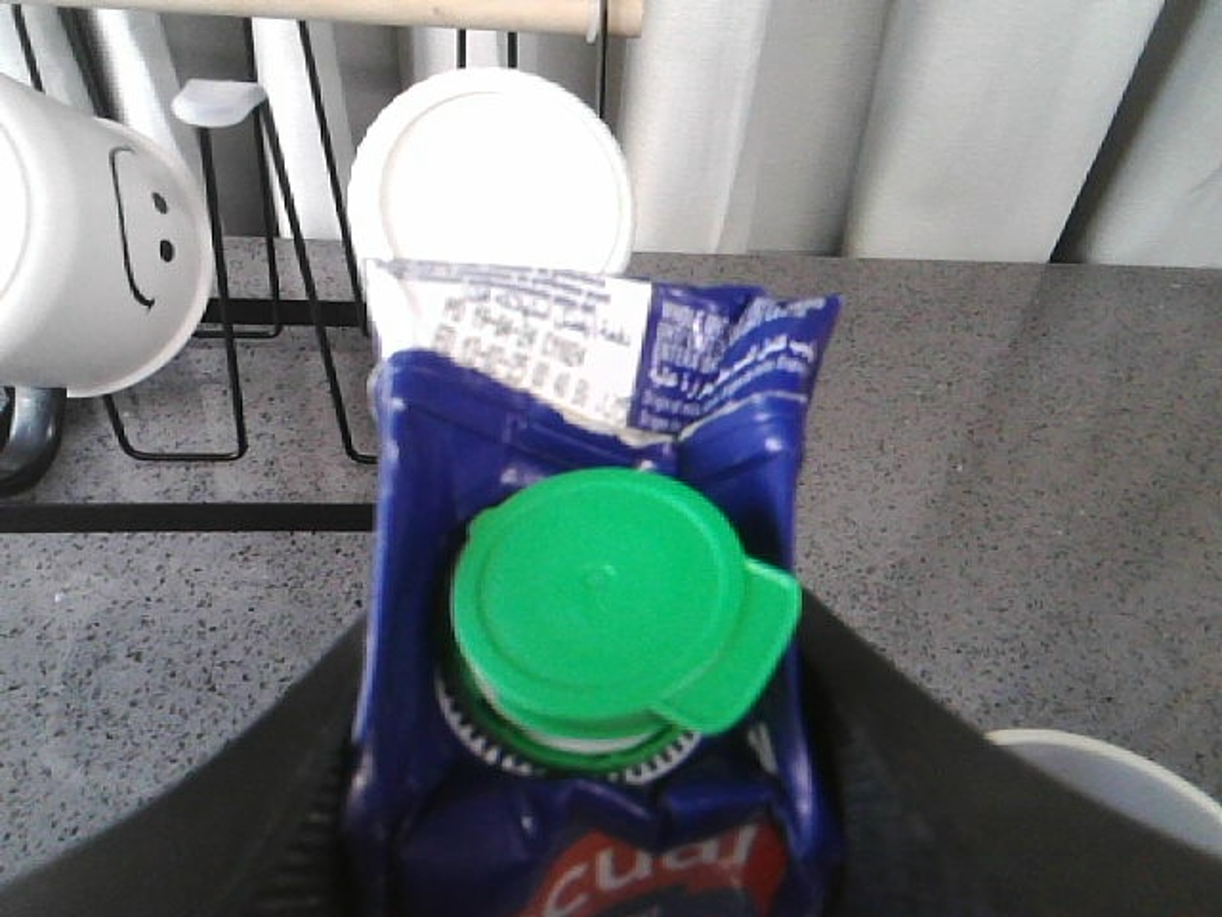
1. The green cap at (x=617, y=619) is the target. Which way does the cup have to move in the image to reach it, right or left?
left
2. Would you say the green cap at (x=617, y=619) is wider than 2.5 inches? Write 1 for yes and 0 for no.
0
3. Picture-wise, is the green cap at (x=617, y=619) up or down from the cup?
up
4. To end up at the green cap at (x=617, y=619), does the cup have to move farther from the camera or closer to it?
closer
